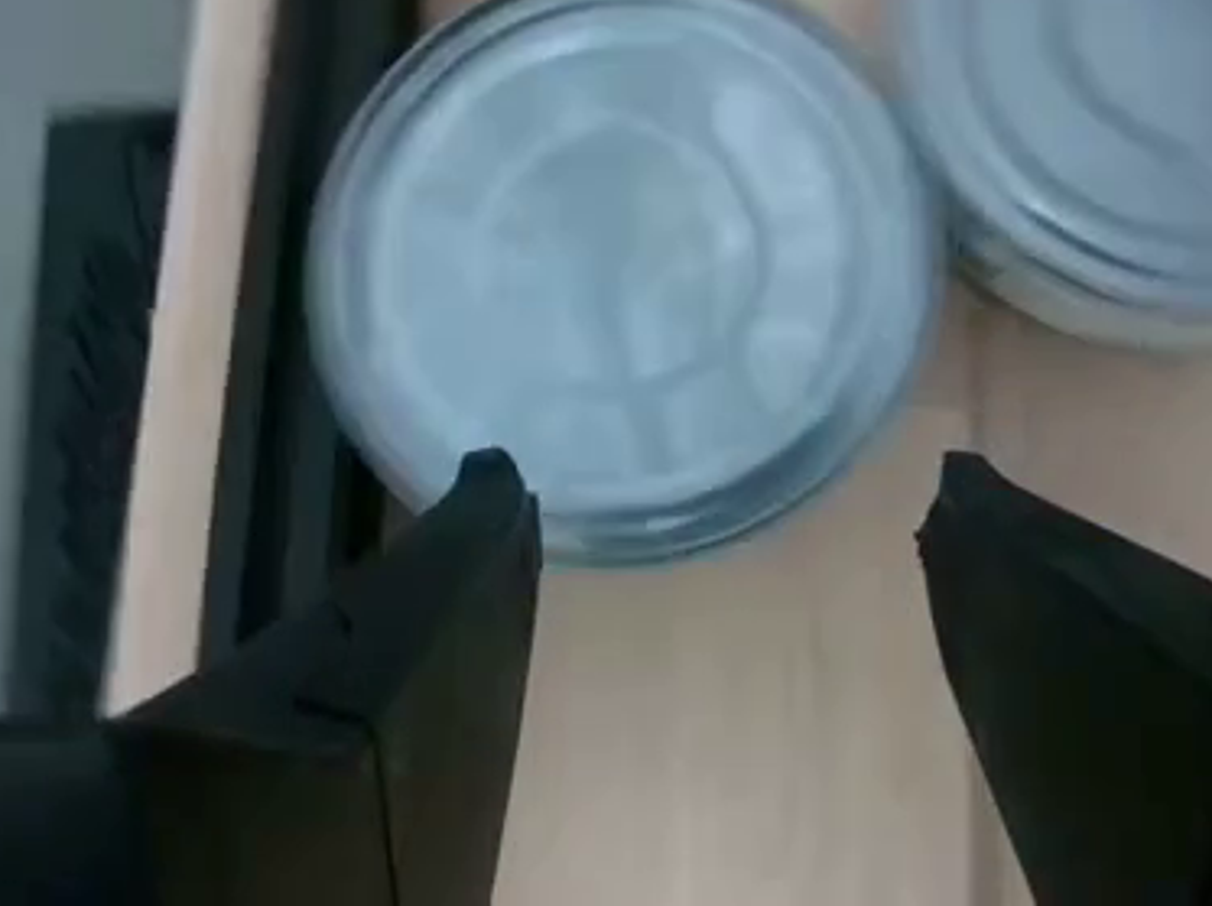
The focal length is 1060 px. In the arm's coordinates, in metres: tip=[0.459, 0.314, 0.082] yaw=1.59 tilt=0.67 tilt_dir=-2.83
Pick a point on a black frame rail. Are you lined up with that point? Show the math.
Black frame rail: pixel (271, 290)
Where the gripper would land, going straight down: (766, 544)
Error right in the picture ~ -0.079 m
Error up in the picture ~ 0.043 m
Picture right, in the arm's axes = (cos(yaw), sin(yaw)) = (cos(1.59), sin(1.59)) = (-0.019, 1.000)
Picture up, in the arm's axes = (-sin(yaw), cos(yaw)) = (-1.000, -0.019)
Move = error right * picture right + error up * picture up = -0.079 * (-0.019, 1.000) + 0.043 * (-1.000, -0.019) = (-0.041, -0.080) m
Goal = tip + move = (0.459, 0.314) + (-0.041, -0.080) = (0.418, 0.234) m
Distance to move = sqrt((-0.041)**2 + (-0.080)**2) = 0.090 m
Lined up (within 0.02 m)? 0.090 >= 0.02, so no
